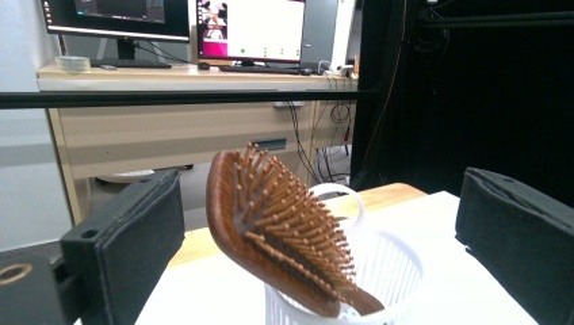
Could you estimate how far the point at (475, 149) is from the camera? Close to 4 feet.
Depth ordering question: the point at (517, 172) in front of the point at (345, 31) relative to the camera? yep
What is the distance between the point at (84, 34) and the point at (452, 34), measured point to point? Close to 5 feet.
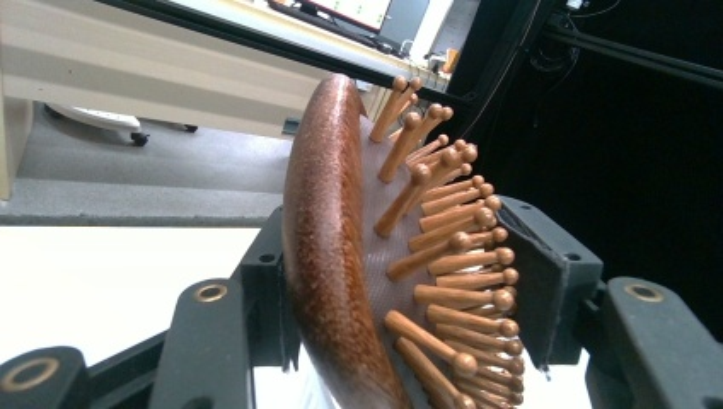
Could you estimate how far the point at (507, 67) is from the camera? Close to 4 feet.
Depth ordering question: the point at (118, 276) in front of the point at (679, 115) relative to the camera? yep
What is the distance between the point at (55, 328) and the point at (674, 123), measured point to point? Close to 4 feet.
